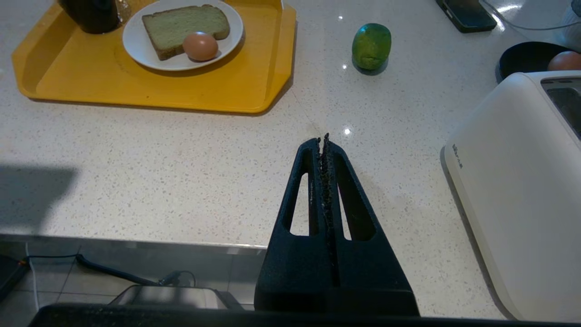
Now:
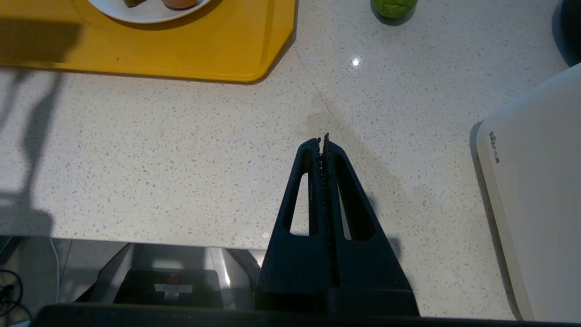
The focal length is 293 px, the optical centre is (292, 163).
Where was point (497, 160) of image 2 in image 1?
[461, 165]
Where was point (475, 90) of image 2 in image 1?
[441, 121]
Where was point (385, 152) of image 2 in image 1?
[369, 168]
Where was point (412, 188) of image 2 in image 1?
[395, 197]
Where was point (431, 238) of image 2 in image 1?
[415, 239]
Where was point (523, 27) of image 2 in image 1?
[473, 77]
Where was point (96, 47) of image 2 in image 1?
[130, 88]
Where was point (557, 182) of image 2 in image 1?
[504, 172]
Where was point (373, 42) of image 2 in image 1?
[355, 87]
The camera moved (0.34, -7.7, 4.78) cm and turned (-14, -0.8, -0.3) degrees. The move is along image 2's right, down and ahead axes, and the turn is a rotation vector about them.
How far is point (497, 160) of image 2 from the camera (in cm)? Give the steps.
Same point in image 1: (461, 165)
Lens distortion: small
Corrected for the turn = (461, 165) rotated by (14, 0.8, 0.3) degrees = (472, 93)
Disparity in y = 93 − 160 = -67 px
Pixels from centre = 93 − 163 = -70 px
Depth = (focal length × move down − pixels from centre × move ahead) ÷ disparity = (293 × (-7.7) − (-70) × 4.78) ÷ (-67) = (-2256.1 − (-334.6)) ÷ (-67) = -1921.5 ÷ (-67) = 28.7 cm
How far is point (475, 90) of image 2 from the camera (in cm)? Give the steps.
Same point in image 1: (441, 121)
Lens distortion: small
Corrected for the turn = (441, 121) rotated by (14, 0.8, 0.3) degrees = (457, 44)
Disparity in y = 44 − 90 = -46 px
Pixels from centre = 44 − 163 = -119 px
Depth = (focal length × move down − pixels from centre × move ahead) ÷ disparity = (293 × (-7.7) − (-119) × 4.78) ÷ (-46) = (-2256.1 − (-568.82)) ÷ (-46) = -1687.28 ÷ (-46) = 36.7 cm
